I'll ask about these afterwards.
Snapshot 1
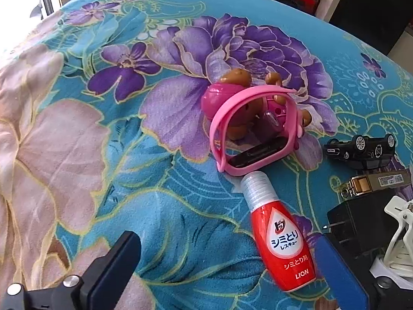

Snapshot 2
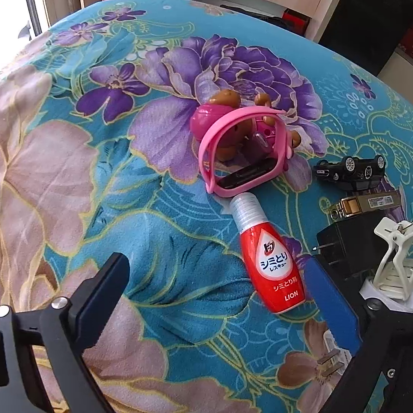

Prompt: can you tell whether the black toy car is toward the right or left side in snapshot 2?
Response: Right

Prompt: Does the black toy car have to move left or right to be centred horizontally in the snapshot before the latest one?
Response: Left

